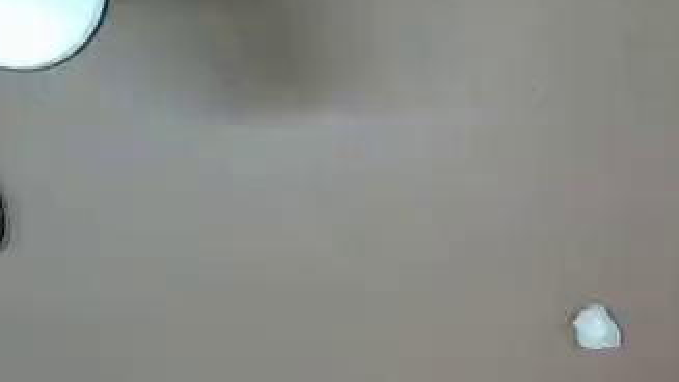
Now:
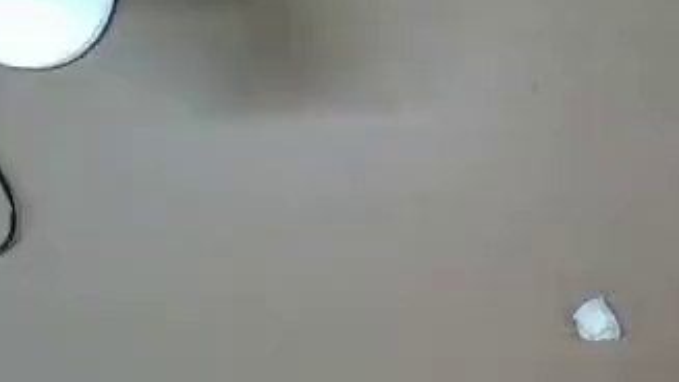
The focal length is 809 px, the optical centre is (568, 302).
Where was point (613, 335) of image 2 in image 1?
[613, 342]
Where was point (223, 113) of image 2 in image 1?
[215, 115]
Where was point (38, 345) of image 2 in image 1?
[27, 350]
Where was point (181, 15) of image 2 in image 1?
[173, 15]
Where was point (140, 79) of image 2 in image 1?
[131, 81]
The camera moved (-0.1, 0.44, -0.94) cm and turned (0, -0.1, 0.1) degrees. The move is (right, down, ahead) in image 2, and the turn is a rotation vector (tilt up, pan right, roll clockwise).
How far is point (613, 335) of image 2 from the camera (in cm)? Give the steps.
In image 1: (613, 342)
Lens distortion: small
With the camera's turn undone = (613, 342) rotated by (0, 0.1, -0.1) degrees = (614, 342)
Shift in y = 342 - 335 = 7 px, too small to triangulate
Depth ≈ 62.3 cm
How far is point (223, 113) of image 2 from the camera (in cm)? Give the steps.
In image 1: (215, 115)
Lens distortion: small
With the camera's turn undone = (215, 115) rotated by (0, 0.1, -0.1) degrees = (216, 116)
Shift in x = 216 - 223 = -7 px, too small to triangulate
Depth ≈ 61.0 cm
